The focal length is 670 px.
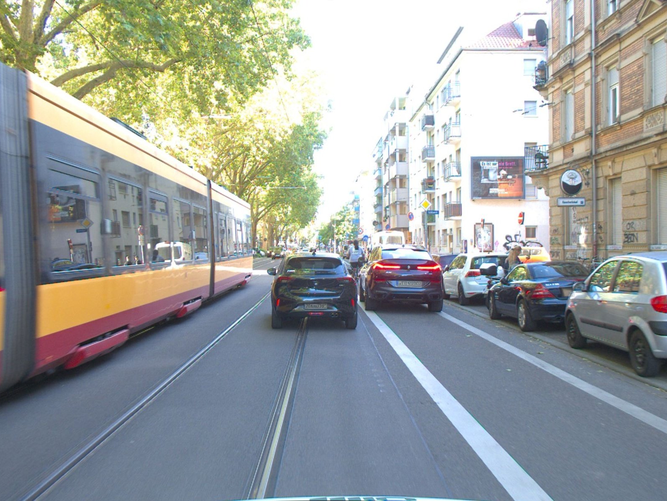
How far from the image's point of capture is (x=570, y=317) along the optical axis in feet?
37.3

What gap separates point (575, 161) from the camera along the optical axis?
2611 centimetres

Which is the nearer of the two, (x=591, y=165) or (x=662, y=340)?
(x=662, y=340)

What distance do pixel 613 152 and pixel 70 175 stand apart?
20.1 m

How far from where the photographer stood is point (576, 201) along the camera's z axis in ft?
83.0

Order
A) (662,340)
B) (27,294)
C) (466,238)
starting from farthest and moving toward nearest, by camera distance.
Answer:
(466,238)
(662,340)
(27,294)

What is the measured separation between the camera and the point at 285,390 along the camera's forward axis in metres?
7.51

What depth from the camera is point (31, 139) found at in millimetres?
6767

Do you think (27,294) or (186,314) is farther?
(186,314)

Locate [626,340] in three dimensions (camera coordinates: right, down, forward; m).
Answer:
(3.94, 1.15, 9.09)

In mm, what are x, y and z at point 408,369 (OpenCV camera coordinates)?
(988, 1492, 8877)

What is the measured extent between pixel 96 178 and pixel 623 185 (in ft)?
63.8

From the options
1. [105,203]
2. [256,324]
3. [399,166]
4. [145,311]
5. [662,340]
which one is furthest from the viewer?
[399,166]

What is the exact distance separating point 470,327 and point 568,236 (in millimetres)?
15984

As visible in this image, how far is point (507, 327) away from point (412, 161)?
2286 inches

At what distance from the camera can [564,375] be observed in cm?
864

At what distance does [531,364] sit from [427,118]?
168 feet

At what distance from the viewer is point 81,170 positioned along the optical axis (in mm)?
7934

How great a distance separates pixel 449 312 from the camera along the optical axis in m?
17.4

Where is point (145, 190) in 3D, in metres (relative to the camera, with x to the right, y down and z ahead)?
(-3.09, -0.94, 11.06)

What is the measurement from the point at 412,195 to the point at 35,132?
216 ft

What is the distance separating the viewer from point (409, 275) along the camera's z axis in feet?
54.5
